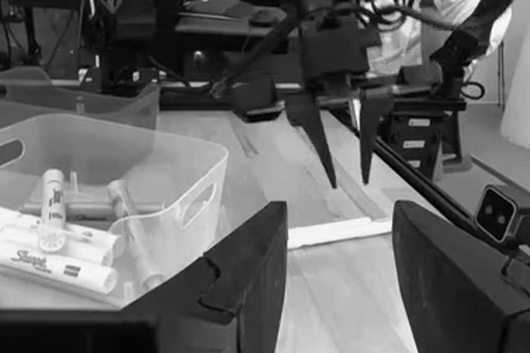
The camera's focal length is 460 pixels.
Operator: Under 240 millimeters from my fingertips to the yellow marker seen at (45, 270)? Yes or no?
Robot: No.
